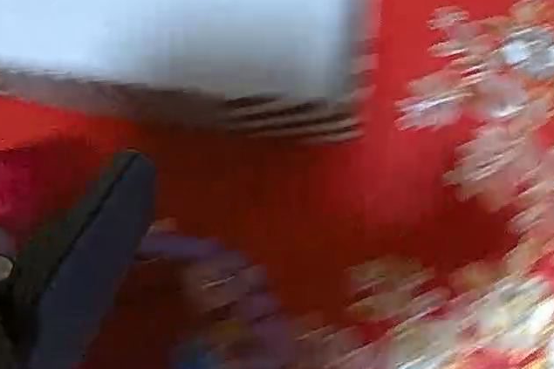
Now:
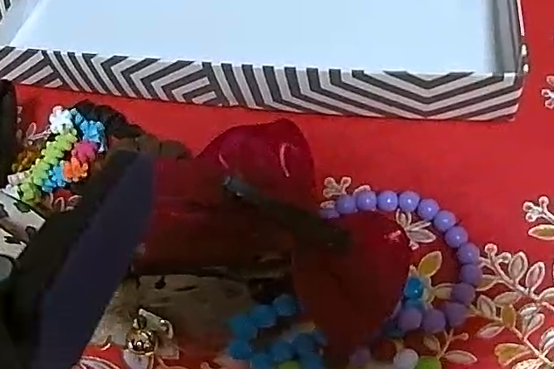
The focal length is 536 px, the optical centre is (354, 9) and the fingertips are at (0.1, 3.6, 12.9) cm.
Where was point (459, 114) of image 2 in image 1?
[281, 135]
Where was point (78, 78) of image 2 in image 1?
out of view
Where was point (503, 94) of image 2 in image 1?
[325, 122]
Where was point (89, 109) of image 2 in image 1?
out of view
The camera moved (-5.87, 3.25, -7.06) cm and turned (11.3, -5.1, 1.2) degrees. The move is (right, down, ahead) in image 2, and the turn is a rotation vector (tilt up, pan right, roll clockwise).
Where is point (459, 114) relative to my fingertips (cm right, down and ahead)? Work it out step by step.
Same point in image 1: (281, 135)
Lens distortion: small
Without the rotation = (281, 135) rotated by (-11.3, 5.1, -1.2) degrees = (330, 253)
Parallax in y = 253 − 114 = 139 px
Pixels from centre = 253 − 9 = 244 px
Depth = (focal length × move down − pixels from centre × move ahead) ÷ parallax = (536 × 3.25 − 244 × (-7.06)) ÷ 139 = (1742 − (-1722.64)) ÷ 139 = 3464.64 ÷ 139 = 24.9 cm
Right of the camera ≈ 5.0 cm
Down from the camera ≈ 5.0 cm
From the fingertips = (right, down, depth) − fingertips = (5.0, 5.0, 24.9) − (0.1, 3.6, 12.9) = (4.9, 1.4, 12.0) cm
Would the fingertips close on that exact spot? no
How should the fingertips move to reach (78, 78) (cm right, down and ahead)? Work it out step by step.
Same point in image 1: out of view, so can't triangulate
Depth ≈ 26.9 cm
Right of the camera ≈ -15.4 cm
Down from the camera ≈ 3.8 cm
From the fingertips = (right, down, depth) − fingertips = (-15.4, 3.8, 26.9) − (0.1, 3.6, 12.9) = (-15.5, 0.2, 14.0) cm
Would the fingertips close on that exact spot? no
